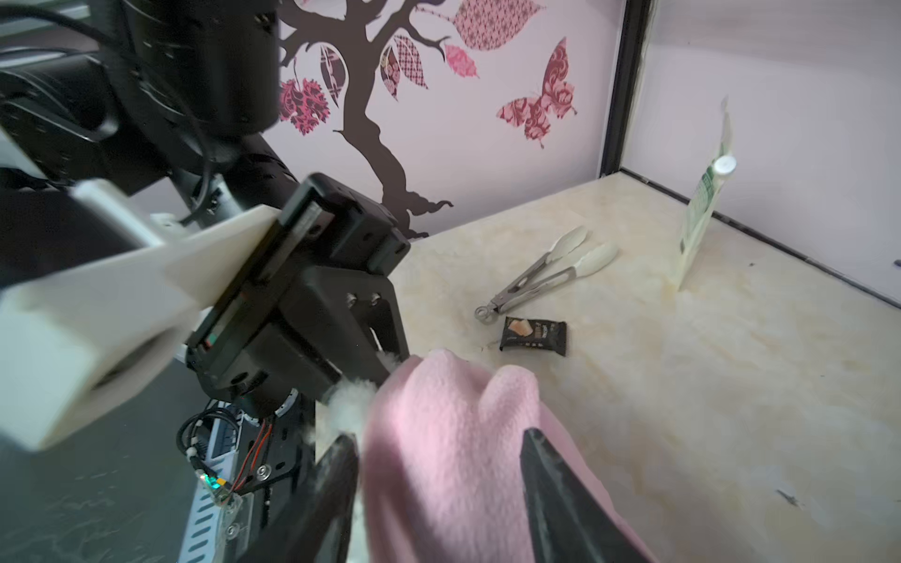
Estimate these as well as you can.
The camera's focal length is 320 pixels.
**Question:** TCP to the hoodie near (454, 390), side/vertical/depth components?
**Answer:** right by 0.7 centimeters; up by 0.3 centimeters; forward by 1.8 centimeters

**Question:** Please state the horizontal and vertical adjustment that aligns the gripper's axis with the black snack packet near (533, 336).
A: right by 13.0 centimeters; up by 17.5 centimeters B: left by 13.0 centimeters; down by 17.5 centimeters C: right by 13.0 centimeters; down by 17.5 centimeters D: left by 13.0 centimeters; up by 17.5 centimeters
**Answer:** C

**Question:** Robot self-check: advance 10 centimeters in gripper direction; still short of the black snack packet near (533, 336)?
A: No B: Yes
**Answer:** B

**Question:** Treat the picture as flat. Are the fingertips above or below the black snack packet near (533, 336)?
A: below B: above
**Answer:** A

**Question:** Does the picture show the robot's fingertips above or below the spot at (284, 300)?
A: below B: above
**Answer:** A

